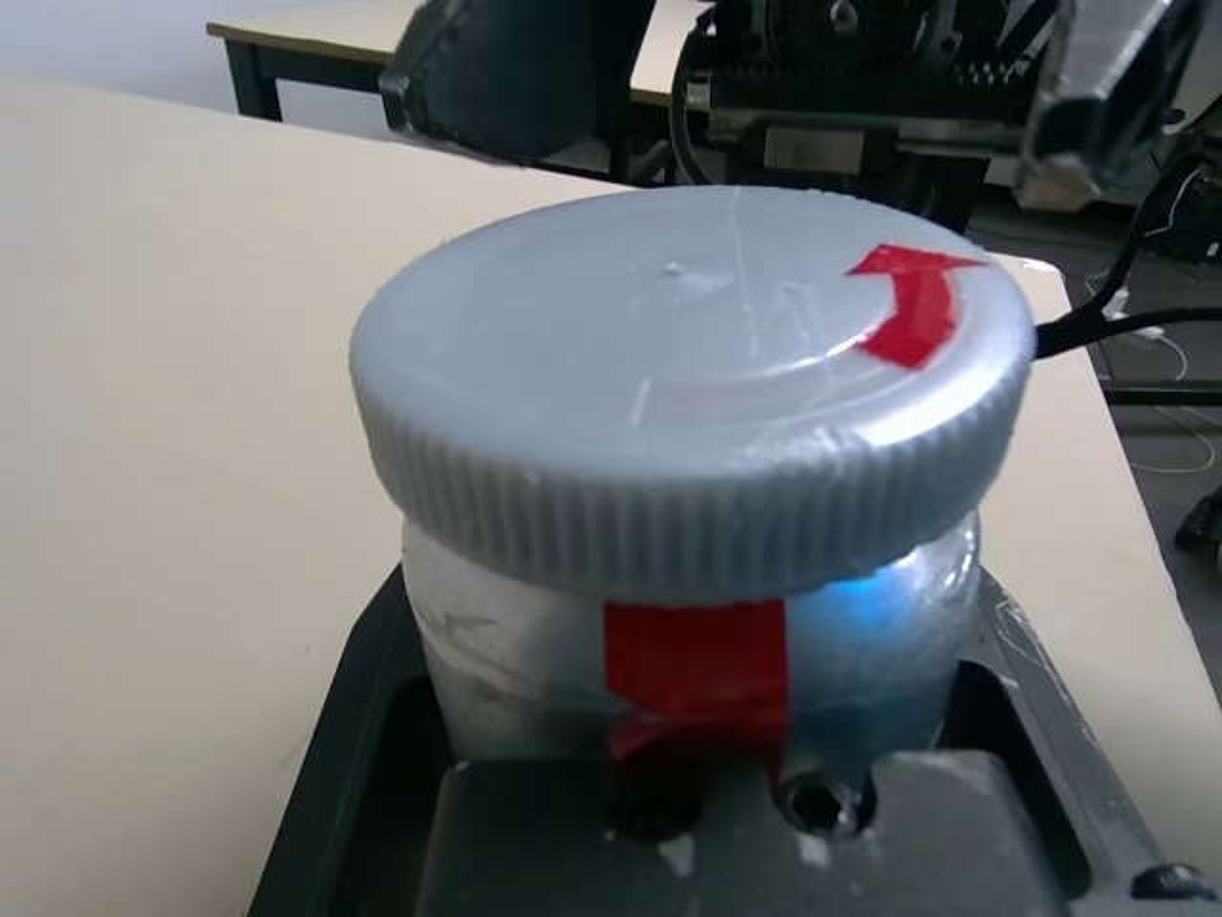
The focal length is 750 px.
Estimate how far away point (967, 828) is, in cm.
5.7
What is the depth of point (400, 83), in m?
0.114
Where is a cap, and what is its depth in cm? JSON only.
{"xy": [694, 396], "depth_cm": 5.8}
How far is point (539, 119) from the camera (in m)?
0.140
